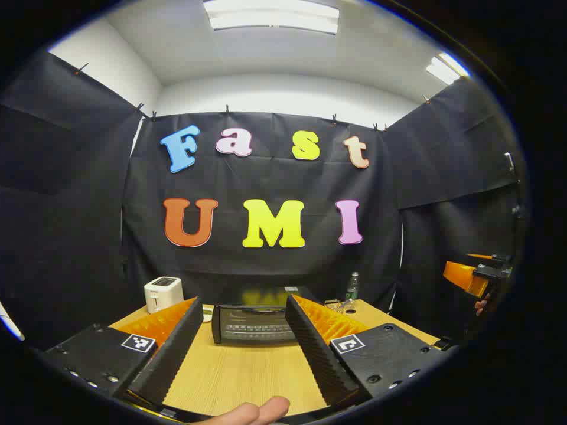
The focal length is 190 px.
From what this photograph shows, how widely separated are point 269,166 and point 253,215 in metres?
0.321

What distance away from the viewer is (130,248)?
735mm

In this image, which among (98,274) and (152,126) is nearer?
(98,274)

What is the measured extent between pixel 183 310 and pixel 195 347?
1.593 feet

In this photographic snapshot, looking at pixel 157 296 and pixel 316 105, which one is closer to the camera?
pixel 157 296

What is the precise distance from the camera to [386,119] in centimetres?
127.5

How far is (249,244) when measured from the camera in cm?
89.0

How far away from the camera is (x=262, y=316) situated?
433 mm

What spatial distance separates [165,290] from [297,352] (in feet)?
1.685

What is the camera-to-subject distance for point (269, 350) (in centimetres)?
41.2

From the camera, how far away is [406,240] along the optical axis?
0.946 metres

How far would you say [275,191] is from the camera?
97.6 cm

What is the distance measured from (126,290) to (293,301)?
1.083 metres

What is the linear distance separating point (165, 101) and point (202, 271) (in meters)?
1.794

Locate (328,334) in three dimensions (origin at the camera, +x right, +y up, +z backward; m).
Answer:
(0.029, -0.077, -0.084)

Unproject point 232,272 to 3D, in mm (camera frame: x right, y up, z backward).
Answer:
(-239, -331, -846)

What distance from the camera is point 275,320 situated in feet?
1.446

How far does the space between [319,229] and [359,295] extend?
523 millimetres

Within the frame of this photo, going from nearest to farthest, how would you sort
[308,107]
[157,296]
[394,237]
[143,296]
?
[157,296], [143,296], [394,237], [308,107]

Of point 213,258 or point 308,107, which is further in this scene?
point 308,107

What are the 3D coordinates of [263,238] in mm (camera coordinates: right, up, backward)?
(-95, -146, -913)

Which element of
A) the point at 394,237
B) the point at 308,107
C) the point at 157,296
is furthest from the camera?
the point at 308,107

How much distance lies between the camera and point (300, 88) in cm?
145.1
